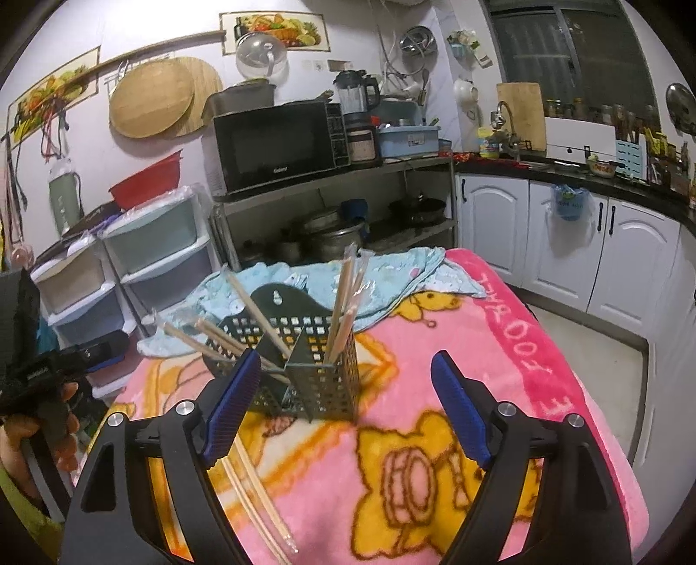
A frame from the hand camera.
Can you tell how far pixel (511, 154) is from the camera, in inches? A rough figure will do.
49 in.
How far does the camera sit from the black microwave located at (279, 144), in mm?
747 mm.
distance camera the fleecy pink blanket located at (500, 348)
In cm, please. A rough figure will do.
35 cm.
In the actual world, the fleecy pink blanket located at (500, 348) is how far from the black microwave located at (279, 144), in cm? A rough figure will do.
81 cm.
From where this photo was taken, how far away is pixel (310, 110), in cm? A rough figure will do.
75 cm.
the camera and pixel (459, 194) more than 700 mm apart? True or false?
True.
